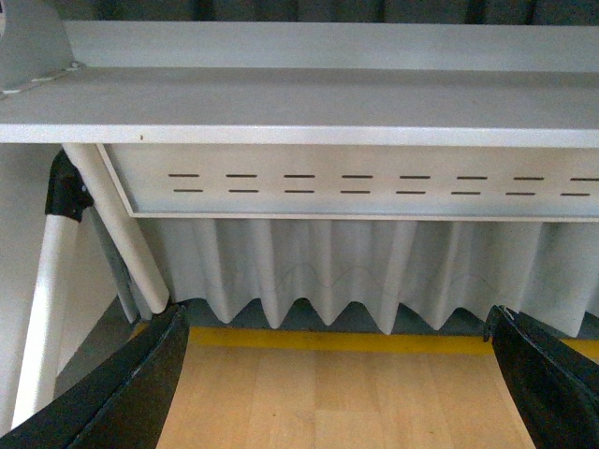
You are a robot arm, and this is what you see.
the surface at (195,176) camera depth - 550 millimeters
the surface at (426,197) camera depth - 581 millimeters
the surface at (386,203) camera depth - 582 millimeters
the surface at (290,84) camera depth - 488 millimeters
